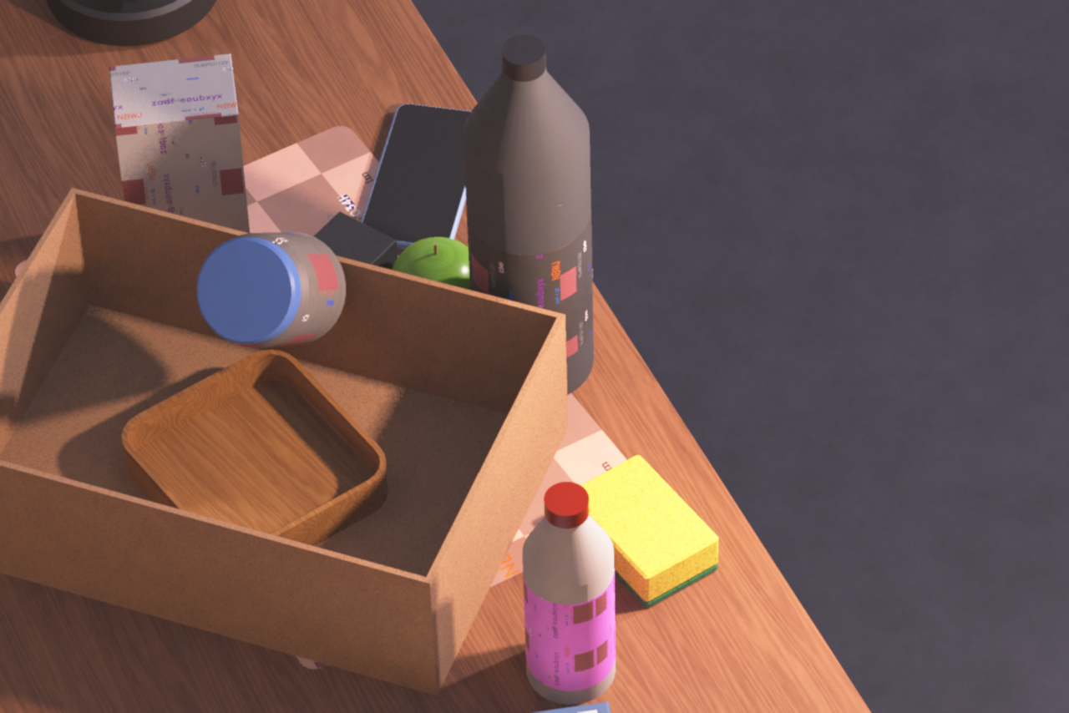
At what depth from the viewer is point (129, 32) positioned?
139.58 inches

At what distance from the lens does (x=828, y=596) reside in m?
4.207

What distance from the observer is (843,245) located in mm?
4511

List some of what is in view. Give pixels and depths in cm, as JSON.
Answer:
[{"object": "bottle", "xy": [532, 198], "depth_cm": 314.1}, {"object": "tray", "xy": [258, 452], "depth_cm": 326.2}]

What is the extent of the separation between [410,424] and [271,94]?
0.366 meters

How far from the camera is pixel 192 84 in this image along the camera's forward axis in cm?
330.0

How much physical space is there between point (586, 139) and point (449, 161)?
324 millimetres

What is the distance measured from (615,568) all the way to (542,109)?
12.90 inches

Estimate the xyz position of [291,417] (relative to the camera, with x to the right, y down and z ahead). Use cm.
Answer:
(-17.6, 4.4, 328.5)

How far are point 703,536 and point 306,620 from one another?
0.284m

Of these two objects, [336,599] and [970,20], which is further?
[970,20]

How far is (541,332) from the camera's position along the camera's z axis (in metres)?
3.207

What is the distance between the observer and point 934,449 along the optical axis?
4327 millimetres

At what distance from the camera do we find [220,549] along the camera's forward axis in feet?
10.122

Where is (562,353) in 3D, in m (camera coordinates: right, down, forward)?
(0.020, -0.002, 3.211)

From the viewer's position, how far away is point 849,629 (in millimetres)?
4180

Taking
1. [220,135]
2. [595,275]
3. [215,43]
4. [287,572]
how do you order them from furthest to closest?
[595,275] > [215,43] > [220,135] > [287,572]

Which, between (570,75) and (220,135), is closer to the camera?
(220,135)
